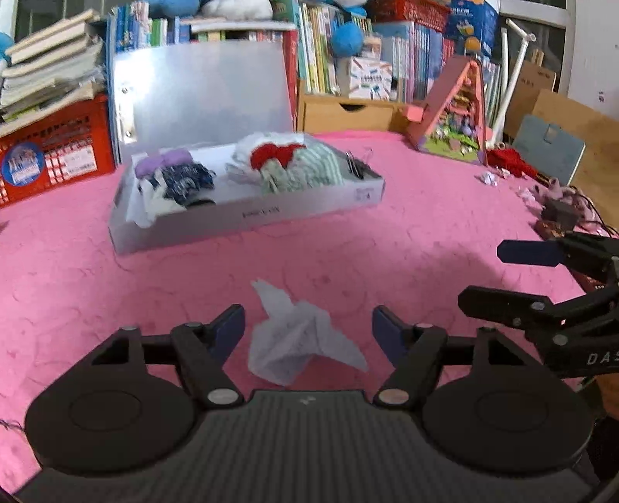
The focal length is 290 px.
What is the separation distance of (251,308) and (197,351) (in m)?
0.121

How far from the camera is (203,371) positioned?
0.224 ft

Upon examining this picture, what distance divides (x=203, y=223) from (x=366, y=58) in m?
0.543

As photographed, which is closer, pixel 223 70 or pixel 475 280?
pixel 475 280

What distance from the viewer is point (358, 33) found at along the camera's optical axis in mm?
489

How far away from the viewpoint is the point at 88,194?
1.088 ft

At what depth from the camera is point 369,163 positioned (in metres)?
0.474

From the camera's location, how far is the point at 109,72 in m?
0.318

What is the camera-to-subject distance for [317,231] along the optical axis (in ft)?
0.932

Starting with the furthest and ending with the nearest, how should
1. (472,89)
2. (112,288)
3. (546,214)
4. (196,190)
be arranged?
(472,89)
(546,214)
(196,190)
(112,288)

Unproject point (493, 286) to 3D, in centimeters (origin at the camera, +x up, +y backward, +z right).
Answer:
(-4.1, -23.5, 17.7)

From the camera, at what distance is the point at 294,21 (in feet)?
1.500

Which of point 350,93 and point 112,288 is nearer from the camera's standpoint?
point 112,288

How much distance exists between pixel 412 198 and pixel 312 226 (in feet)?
0.549

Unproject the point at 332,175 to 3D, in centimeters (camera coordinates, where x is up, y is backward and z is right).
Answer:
(7.4, -30.7, 2.5)

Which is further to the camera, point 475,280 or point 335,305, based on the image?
point 475,280

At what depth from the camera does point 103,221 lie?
0.274 meters

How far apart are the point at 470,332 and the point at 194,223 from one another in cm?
24.9

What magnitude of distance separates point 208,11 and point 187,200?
0.448 meters

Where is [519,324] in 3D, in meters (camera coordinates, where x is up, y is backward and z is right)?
(-0.039, -0.109, 0.102)

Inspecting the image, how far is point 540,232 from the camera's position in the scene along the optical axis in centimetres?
33.0

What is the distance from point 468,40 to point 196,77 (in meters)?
0.779

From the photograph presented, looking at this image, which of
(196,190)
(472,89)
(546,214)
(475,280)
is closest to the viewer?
(475,280)
